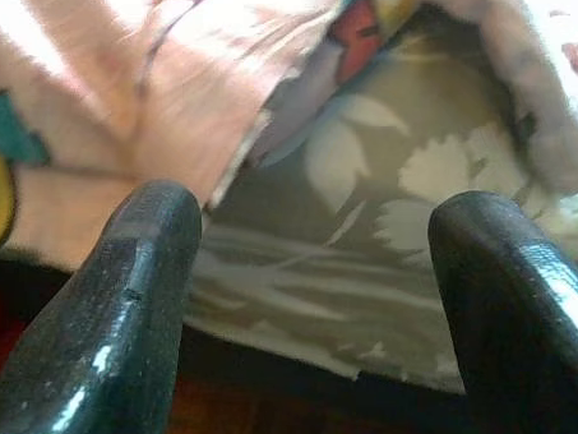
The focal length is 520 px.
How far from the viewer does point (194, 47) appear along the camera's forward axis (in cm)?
21.1

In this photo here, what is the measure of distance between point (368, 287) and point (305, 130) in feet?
0.36

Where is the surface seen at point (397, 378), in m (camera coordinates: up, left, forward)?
(-0.118, -0.079, 0.388)

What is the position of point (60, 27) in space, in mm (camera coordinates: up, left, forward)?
(94, 114, 248)

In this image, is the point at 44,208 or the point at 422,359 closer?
the point at 44,208

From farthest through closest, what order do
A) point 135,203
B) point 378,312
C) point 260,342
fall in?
1. point 260,342
2. point 378,312
3. point 135,203

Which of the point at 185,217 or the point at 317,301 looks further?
the point at 317,301

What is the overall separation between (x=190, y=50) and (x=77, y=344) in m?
0.17

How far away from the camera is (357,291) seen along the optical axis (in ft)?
1.04

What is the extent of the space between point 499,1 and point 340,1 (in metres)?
0.07

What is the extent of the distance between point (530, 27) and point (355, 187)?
0.11 metres

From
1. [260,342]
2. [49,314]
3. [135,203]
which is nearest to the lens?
[49,314]

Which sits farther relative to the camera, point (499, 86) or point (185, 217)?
point (499, 86)

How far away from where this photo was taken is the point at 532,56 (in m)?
0.21

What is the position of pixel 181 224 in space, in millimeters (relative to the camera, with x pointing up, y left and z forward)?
(-1, 19, 91)

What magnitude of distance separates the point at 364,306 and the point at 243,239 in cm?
8.8

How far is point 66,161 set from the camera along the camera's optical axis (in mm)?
261

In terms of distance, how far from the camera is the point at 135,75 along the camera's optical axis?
0.23 meters

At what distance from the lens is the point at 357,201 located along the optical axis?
0.893 feet

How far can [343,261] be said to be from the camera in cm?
30.1

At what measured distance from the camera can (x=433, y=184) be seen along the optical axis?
26.3 cm

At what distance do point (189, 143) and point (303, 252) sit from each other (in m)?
0.12

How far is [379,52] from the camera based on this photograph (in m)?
0.26
